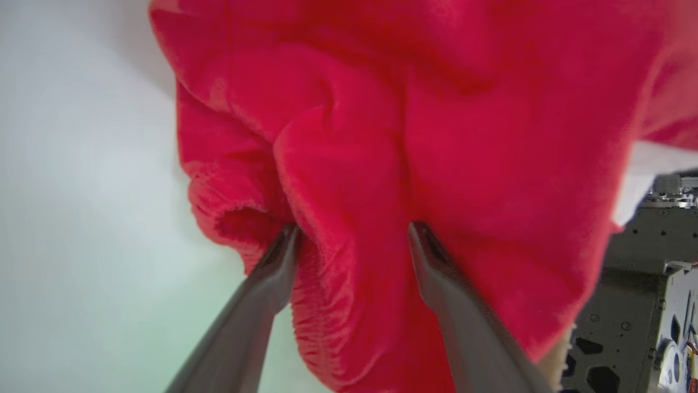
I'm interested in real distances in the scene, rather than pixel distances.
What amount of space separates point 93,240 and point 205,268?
1.97 inches

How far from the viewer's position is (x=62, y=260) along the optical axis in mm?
112

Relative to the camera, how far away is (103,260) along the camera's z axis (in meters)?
0.117

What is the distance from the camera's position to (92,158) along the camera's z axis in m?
0.108

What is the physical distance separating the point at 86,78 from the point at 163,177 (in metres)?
0.050

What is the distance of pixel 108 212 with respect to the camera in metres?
0.114

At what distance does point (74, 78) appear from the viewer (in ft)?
0.339

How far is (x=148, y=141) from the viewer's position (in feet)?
0.382

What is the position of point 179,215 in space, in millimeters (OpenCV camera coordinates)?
(-79, 3, 122)

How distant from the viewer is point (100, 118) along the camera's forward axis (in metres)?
0.108

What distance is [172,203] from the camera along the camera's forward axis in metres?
0.121

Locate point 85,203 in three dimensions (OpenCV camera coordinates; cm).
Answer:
(-11.5, -0.2, 11.0)

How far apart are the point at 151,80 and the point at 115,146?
33 mm

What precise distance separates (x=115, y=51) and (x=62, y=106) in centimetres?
3.1

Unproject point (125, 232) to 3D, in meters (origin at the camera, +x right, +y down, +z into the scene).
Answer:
(-0.102, 0.011, 0.117)

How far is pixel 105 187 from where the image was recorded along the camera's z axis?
112 mm

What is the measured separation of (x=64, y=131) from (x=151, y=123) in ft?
0.107
